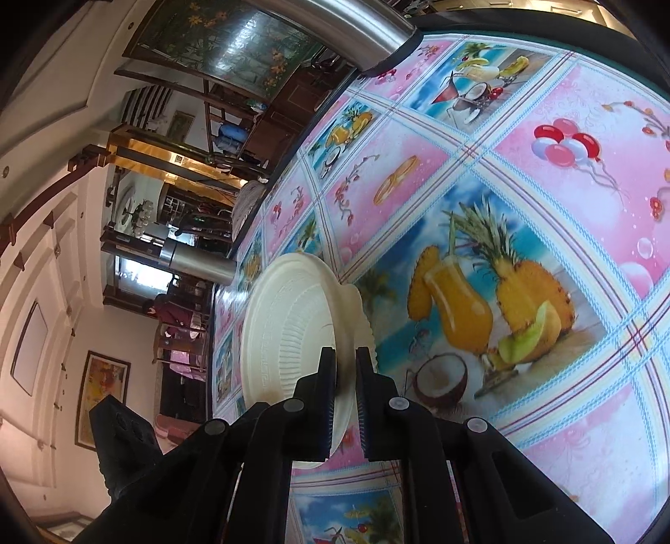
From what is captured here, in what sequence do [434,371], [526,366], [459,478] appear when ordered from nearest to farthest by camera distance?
[459,478] → [526,366] → [434,371]

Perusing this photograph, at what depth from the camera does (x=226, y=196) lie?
9.745ft

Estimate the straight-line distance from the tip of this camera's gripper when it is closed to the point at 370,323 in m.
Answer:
0.052

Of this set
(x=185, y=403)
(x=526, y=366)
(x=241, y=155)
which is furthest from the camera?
(x=185, y=403)

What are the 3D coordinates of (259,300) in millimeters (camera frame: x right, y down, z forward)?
(-66, 10, 203)

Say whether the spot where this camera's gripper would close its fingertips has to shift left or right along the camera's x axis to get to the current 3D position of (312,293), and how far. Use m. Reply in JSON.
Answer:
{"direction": "left", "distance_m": 0.022}

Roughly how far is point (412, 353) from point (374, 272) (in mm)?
70

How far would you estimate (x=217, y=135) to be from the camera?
261.9cm

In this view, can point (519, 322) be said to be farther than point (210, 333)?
No

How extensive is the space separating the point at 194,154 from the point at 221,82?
3.230 ft

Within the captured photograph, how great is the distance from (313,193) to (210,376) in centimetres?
47.5

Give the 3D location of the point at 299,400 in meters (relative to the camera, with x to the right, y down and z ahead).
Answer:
(-0.014, 0.037, 0.079)

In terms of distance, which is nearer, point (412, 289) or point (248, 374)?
point (412, 289)

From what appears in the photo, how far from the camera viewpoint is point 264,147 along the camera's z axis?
2.513 meters

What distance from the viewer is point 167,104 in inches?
132.99

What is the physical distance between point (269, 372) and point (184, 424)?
12.892 feet

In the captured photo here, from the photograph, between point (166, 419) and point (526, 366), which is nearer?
point (526, 366)

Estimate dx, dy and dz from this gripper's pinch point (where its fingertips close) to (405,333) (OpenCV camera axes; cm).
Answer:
(3.8, -0.9, 2.2)

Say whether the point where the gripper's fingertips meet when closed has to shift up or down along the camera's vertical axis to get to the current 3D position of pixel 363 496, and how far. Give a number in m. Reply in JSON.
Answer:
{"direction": "down", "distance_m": 0.104}

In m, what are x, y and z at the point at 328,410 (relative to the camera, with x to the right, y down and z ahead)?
(-0.004, 0.040, 0.078)

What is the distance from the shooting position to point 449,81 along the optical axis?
0.560ft

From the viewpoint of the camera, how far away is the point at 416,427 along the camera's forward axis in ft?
0.206

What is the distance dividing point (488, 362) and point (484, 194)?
0.096 m

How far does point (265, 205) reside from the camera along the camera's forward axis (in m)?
0.491

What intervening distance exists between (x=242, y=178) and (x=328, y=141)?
305.6 centimetres

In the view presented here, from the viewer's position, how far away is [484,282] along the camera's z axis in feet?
0.393

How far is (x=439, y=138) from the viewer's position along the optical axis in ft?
0.552
